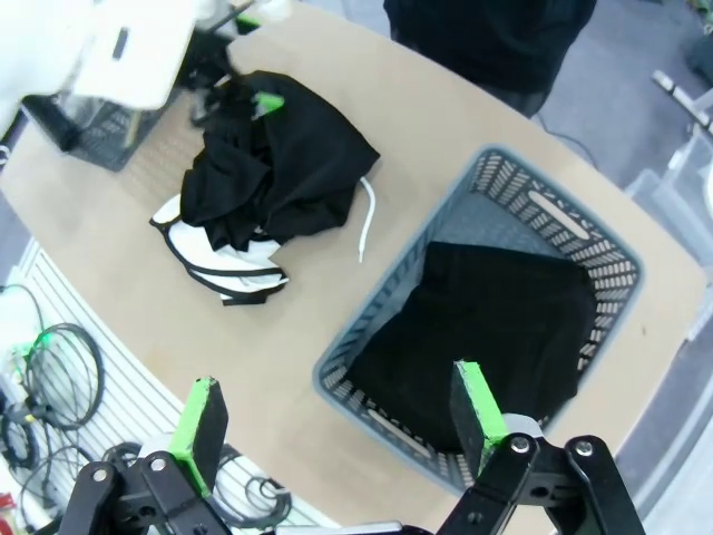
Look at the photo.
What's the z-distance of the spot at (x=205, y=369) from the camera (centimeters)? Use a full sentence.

The spot at (x=205, y=369) appears at a camera distance of 51.6 centimeters.

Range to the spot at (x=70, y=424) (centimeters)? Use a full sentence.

Seen from the camera, the spot at (x=70, y=424) lies at a depth of 68.7 centimeters.

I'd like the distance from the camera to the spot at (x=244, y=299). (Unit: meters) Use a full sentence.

The camera sees the spot at (x=244, y=299) at a depth of 0.478 meters.

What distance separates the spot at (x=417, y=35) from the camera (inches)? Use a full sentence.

The spot at (x=417, y=35) sits 23.3 inches from the camera.

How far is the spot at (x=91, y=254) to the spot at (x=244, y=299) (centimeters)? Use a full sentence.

The spot at (x=244, y=299) lies at a distance from the spot at (x=91, y=254) of about 30.5 centimeters.

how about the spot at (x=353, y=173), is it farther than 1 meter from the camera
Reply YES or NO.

NO

